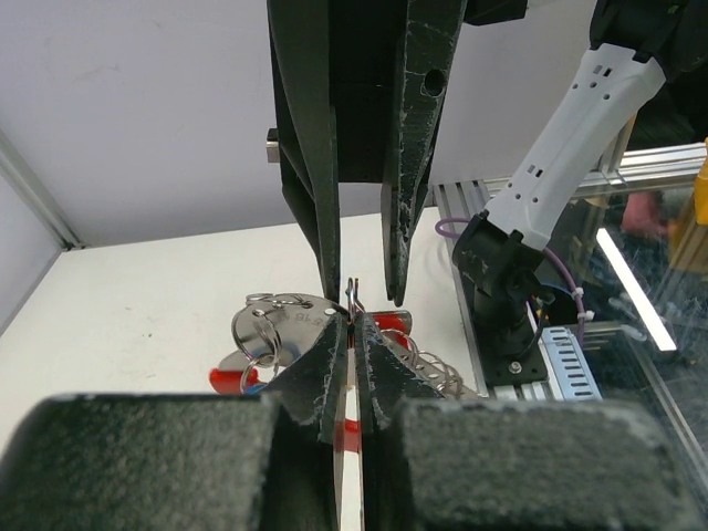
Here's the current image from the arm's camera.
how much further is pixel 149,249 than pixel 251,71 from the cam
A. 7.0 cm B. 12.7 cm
B
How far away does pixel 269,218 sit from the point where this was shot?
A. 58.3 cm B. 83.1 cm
B
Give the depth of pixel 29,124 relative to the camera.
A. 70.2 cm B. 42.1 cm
A
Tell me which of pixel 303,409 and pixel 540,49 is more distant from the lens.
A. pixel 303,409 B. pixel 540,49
B
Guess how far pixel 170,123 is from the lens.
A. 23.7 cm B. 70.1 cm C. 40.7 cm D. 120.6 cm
B
